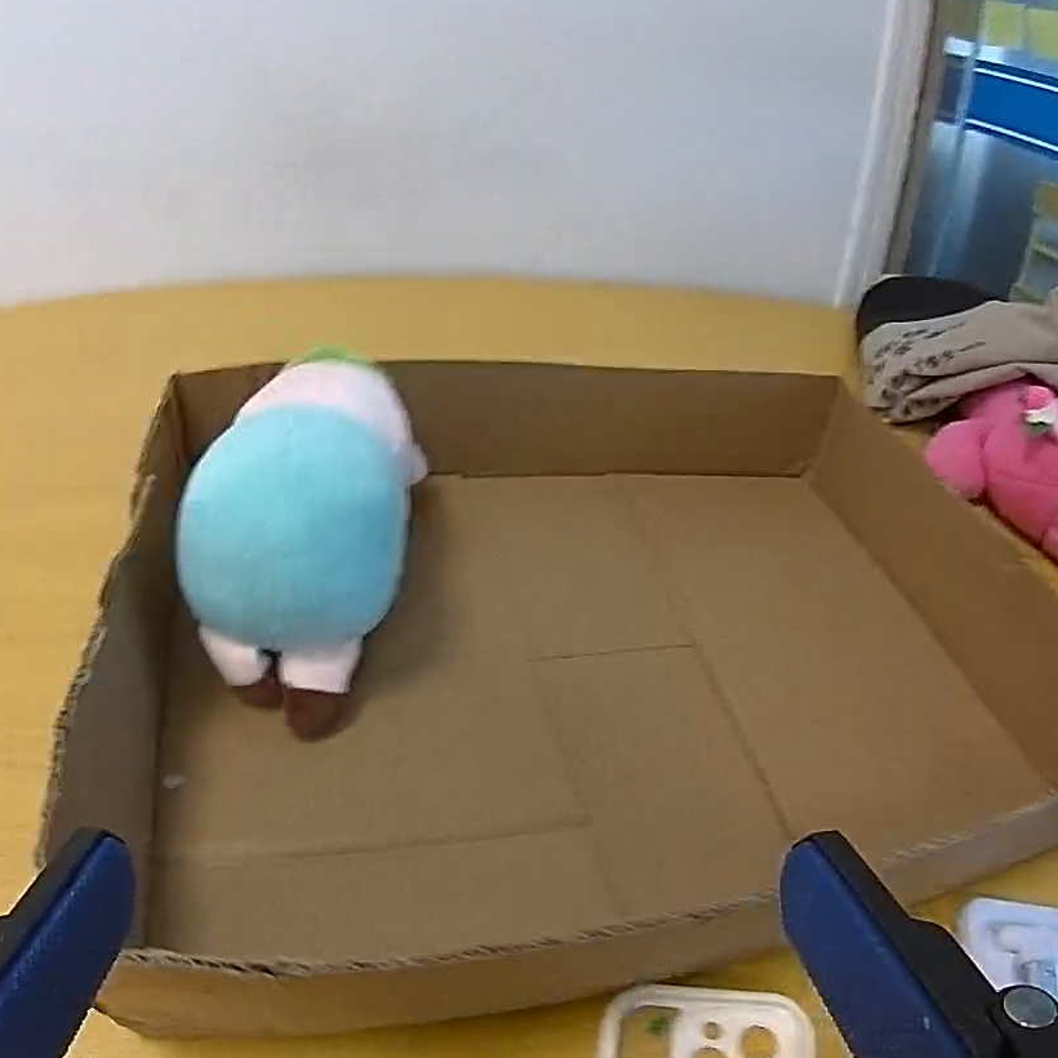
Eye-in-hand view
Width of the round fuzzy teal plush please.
9.3 centimeters
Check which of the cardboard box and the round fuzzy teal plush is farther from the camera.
The cardboard box
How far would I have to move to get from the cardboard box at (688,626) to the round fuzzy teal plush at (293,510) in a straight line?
21.8 centimeters
